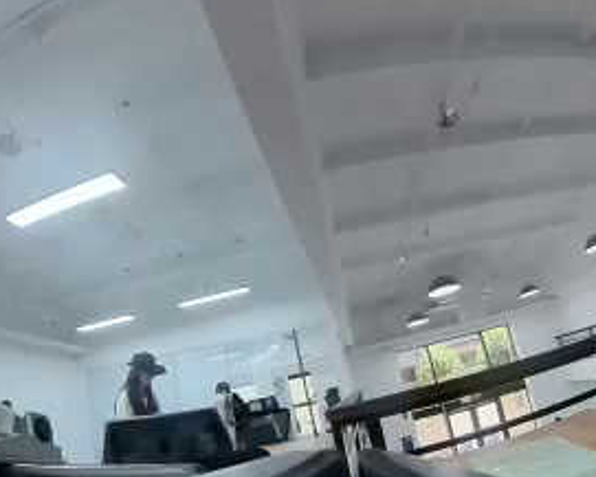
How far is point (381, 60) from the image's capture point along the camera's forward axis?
2.796 metres

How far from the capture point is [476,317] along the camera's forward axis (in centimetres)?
614.5

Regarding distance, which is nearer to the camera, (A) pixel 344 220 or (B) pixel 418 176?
(B) pixel 418 176

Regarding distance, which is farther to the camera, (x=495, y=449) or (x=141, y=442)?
(x=495, y=449)

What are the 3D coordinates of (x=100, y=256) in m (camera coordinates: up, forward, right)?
(-0.204, 5.031, -3.130)

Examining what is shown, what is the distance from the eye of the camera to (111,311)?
6.250m

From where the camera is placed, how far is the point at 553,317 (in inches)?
230.09

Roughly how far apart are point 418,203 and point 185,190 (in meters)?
3.543

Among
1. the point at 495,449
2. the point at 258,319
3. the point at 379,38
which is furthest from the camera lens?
the point at 258,319

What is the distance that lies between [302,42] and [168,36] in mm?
1093

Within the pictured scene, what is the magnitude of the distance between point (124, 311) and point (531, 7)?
25.527 feet

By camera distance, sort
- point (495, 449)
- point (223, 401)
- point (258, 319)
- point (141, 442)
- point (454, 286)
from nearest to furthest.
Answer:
point (141, 442), point (495, 449), point (223, 401), point (454, 286), point (258, 319)

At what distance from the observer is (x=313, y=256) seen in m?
2.760

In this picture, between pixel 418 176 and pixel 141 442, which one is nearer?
pixel 141 442

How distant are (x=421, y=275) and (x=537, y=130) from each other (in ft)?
11.921

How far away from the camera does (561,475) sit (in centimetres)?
41.4

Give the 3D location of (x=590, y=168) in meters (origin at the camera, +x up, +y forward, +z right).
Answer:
(1.482, 4.680, 5.172)

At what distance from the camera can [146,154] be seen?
3.598 m

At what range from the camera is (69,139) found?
3.147 m

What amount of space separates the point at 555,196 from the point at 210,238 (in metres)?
6.230

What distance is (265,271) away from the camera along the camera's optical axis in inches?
250.63

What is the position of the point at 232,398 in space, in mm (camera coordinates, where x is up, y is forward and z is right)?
(-2048, 4030, -907)

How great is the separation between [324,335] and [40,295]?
5.323 meters
